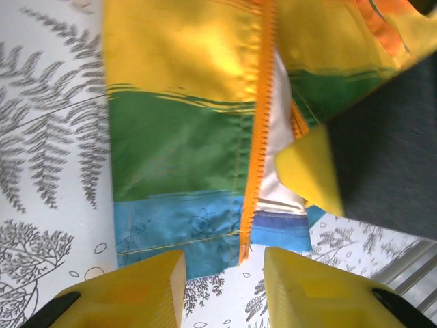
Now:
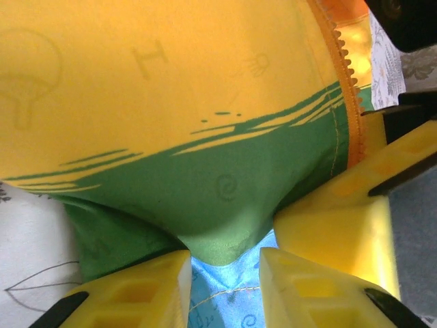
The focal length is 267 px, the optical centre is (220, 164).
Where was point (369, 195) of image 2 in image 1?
moved
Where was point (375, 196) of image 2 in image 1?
moved
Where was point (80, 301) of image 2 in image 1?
on the gripper
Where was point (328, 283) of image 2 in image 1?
on the gripper
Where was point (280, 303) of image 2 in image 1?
on the gripper
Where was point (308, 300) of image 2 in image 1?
on the gripper
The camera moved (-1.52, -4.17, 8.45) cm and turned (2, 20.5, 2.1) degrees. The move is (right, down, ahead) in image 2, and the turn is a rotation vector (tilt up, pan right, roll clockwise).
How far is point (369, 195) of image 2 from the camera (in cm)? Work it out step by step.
Same point in image 1: it moved, so can't triangulate
Depth by eye ≈ 7.0 cm
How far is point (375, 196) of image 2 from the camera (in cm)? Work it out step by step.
Same point in image 1: it moved, so can't triangulate
Depth by eye ≈ 6.8 cm
